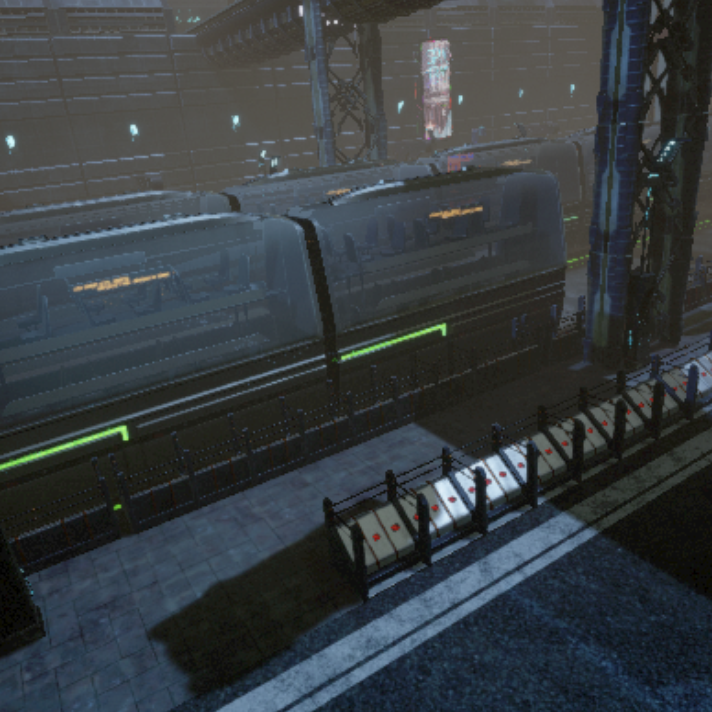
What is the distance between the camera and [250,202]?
36727 millimetres

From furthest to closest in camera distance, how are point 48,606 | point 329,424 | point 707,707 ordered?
point 329,424 > point 48,606 > point 707,707

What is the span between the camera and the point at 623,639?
7.91 meters

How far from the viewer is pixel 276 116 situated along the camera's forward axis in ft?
119

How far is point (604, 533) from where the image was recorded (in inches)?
387

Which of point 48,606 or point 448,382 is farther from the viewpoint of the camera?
point 448,382

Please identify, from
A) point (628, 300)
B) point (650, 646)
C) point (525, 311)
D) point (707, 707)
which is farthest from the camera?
point (525, 311)

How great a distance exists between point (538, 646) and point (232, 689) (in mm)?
4082

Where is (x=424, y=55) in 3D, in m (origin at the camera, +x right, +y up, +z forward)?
(4.69, 20.76, 40.58)

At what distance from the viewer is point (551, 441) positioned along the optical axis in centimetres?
1139

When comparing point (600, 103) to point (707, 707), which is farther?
point (600, 103)

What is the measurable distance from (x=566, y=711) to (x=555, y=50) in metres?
50.7

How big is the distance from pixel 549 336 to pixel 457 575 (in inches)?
329

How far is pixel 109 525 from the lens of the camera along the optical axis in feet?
34.7

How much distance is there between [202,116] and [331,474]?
28.6 metres

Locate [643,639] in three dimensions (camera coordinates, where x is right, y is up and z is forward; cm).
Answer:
(378, -375, 788)

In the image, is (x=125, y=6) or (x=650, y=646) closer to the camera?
(x=650, y=646)

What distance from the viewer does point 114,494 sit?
1219 cm

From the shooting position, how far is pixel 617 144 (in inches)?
534

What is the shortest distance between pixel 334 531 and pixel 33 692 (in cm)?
460

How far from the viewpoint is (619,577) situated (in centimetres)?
892

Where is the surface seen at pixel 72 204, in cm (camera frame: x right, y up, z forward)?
(-833, 444, 1698)

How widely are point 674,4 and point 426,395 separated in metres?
11.0
